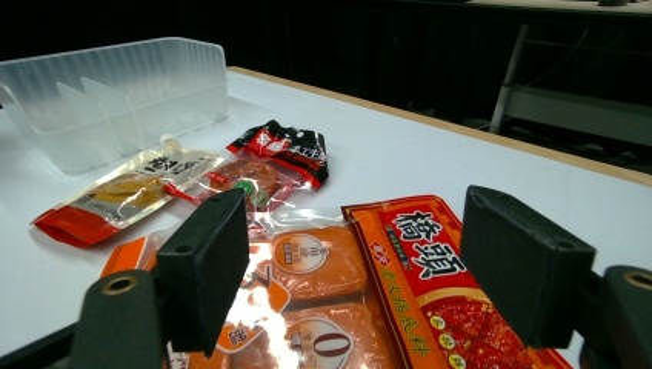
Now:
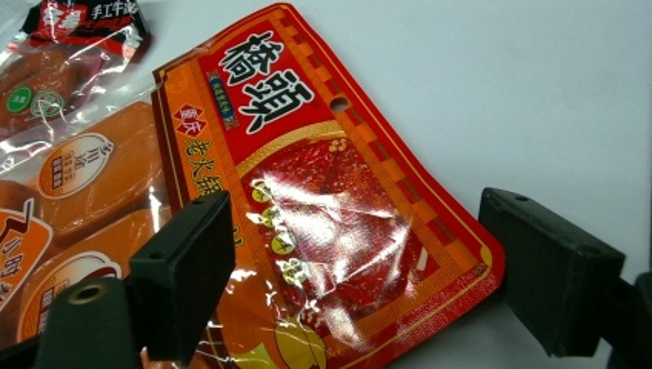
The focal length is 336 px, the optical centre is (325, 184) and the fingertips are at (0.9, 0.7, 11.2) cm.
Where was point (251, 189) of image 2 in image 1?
[429, 317]
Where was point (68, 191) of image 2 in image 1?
[298, 270]
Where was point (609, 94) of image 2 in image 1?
out of view
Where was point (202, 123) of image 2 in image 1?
[387, 259]
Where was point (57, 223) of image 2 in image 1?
[292, 289]
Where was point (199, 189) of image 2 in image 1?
[395, 305]
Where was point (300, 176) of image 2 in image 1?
[463, 320]
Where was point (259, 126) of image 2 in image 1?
[428, 276]
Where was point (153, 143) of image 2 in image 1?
[357, 260]
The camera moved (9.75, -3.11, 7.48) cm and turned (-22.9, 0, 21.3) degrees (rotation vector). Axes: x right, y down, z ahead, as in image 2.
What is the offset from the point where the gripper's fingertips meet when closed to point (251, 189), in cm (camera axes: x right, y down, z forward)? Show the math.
In image 1: (429, 317)
Lens distortion: small
With the camera's turn undone = (429, 317) rotated by (22.9, 0, -21.3) degrees = (439, 136)
Shift in x = 439 - 251 = 188 px
Pixels from centre = 439 - 325 = 114 px
Depth = (focal length * move right - pixels from centre * move ahead) / shift = (336 * 9.75 - 114 * 7.48) / 188 = (3276 - 852.72) / 188 = 2423.28 / 188 = 12.9 cm
Right of the camera = (x - centre x) * depth / focal length = (251 - 325) * 12.9 / 336 = -2.8 cm
Down from the camera = (y - centre y) * depth / focal length = (189 - 184) * 12.9 / 336 = 0.2 cm
From the fingertips = (right, down, depth) - fingertips = (-2.8, 0.2, 12.9) - (0.9, 0.7, 11.2) = (-3.7, -0.5, 1.7) cm
Between the fingers? no
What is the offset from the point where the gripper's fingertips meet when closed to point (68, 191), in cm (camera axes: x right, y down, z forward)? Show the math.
In image 1: (298, 270)
Lens distortion: small
With the camera's turn undone = (298, 270) rotated by (22.9, 0, -21.3) degrees = (306, 140)
Shift in x = 306 - 68 = 238 px
Pixels from centre = 306 - 325 = -19 px
Depth = (focal length * move right - pixels from centre * move ahead) / shift = (336 * 9.75 - (-19) * 7.48) / 238 = (3276 - (-142.12)) / 238 = 3418.12 / 238 = 14.4 cm
Right of the camera ≈ -11.2 cm
Down from the camera ≈ 0.3 cm
From the fingertips = (right, down, depth) - fingertips = (-11.2, 0.3, 14.4) - (0.9, 0.7, 11.2) = (-12.1, -0.4, 3.2) cm
Between the fingers? no
